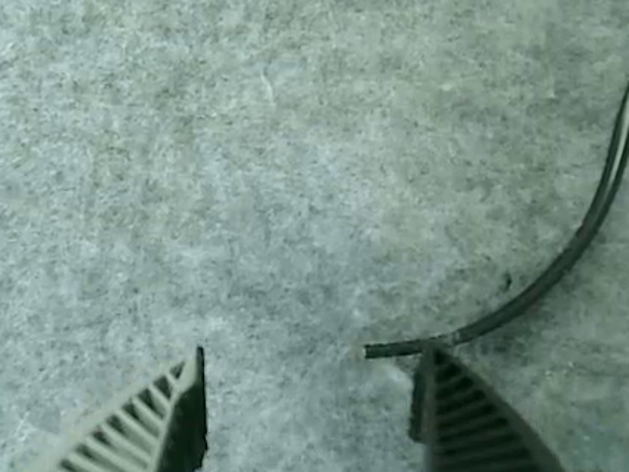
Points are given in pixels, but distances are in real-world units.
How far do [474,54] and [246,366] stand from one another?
10.3cm

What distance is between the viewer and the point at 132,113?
18.7 cm

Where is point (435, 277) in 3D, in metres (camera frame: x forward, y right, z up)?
(0.171, 0.031, -0.011)

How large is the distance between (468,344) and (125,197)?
9.8 cm

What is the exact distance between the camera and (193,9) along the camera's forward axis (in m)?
0.194

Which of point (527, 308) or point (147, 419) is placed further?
point (527, 308)

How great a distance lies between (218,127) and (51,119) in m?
0.049

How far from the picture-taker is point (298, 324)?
0.170 meters

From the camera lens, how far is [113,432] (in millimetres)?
98

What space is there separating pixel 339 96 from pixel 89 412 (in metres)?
0.107

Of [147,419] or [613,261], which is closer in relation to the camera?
[147,419]

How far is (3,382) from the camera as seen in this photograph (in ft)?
0.562

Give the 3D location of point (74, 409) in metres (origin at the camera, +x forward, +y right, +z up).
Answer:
(0.169, -0.062, -0.045)

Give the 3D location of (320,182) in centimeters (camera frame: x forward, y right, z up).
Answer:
(17.9, 0.2, 1.4)

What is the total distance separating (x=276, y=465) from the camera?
0.162m

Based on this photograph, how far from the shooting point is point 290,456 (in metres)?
0.162

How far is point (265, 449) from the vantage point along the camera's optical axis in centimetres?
16.3

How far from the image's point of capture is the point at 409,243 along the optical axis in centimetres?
17.4

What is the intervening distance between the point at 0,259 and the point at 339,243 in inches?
3.66

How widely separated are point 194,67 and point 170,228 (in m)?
0.047
